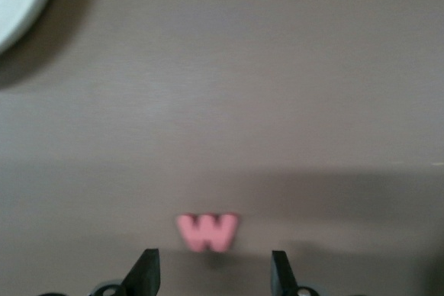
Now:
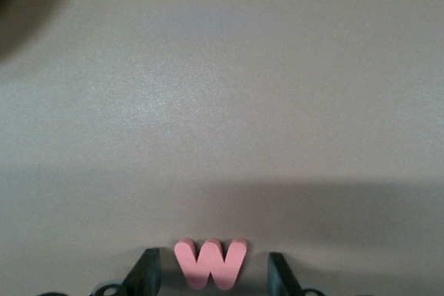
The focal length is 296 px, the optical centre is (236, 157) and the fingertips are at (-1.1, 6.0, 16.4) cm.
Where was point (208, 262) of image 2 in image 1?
[204, 231]
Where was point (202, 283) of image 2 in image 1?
[200, 247]
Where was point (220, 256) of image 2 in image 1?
[215, 226]
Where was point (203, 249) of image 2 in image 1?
[200, 220]
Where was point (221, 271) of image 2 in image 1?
[216, 237]
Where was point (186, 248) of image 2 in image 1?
[185, 219]
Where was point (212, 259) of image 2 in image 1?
[208, 228]
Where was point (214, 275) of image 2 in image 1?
[210, 241]
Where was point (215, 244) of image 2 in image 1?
[211, 216]
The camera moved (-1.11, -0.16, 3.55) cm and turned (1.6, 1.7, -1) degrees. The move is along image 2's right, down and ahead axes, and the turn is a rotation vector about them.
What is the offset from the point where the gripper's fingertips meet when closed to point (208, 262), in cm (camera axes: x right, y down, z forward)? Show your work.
Same point in image 1: (204, 231)
Lens distortion: small
With the camera's turn undone = (204, 231) rotated by (-1.6, -1.7, 1) degrees = (193, 239)
Shift in y = 239 - 262 = -23 px
Pixels from centre = 239 - 157 = 82 px
Depth = (focal length × move down - pixels from centre × move ahead) / shift = (296 × (-0.16) - 82 × 3.55) / (-23) = (-47.36 - 291.1) / (-23) = -338.46 / (-23) = 14.7 cm
Right of the camera = (x - centre x) × depth / focal length = (208 - 236) × 14.7 / 296 = -1.4 cm
Down from the camera = (y - centre y) × depth / focal length = (262 - 157) × 14.7 / 296 = 5.2 cm
Offset = (right, down, depth) - fingertips = (-1.4, 5.2, 14.7) - (-1.1, 6.0, 16.4) = (-0.3, -0.8, -1.7) cm
Is that point where the fingertips would close? yes
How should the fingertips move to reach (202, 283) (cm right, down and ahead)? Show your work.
Same point in image 1: (200, 247)
Lens distortion: small
With the camera's turn undone = (200, 247) rotated by (-1.6, -1.7, 1) degrees = (189, 256)
Shift in y = 256 - 283 = -27 px
Pixels from centre = 256 - 157 = 99 px
Depth = (focal length × move down - pixels from centre × move ahead) / shift = (296 × (-0.16) - 99 × 3.55) / (-27) = (-47.36 - 351.45) / (-27) = -398.81 / (-27) = 14.8 cm
Right of the camera = (x - centre x) × depth / focal length = (202 - 236) × 14.8 / 296 = -1.7 cm
Down from the camera = (y - centre y) × depth / focal length = (283 - 157) × 14.8 / 296 = 6.3 cm
Offset = (right, down, depth) - fingertips = (-1.7, 6.3, 14.8) - (-1.1, 6.0, 16.4) = (-0.6, 0.3, -1.6) cm
Is that point where the fingertips would close? yes
